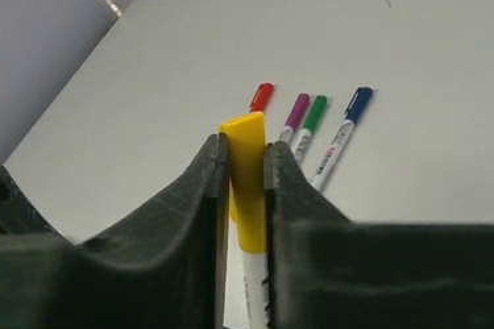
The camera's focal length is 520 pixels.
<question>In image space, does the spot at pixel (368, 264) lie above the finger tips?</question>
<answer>no</answer>
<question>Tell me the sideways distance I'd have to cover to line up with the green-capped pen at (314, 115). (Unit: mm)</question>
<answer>right: 42 millimetres</answer>
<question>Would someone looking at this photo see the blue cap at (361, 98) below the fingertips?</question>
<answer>no</answer>
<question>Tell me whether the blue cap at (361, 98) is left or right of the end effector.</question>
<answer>right</answer>
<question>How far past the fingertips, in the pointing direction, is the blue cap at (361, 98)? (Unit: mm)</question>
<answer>roughly 222 millimetres</answer>
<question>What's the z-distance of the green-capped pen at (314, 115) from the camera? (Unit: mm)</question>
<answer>roughly 506 millimetres</answer>
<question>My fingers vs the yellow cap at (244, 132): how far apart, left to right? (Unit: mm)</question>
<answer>left: 5 millimetres</answer>
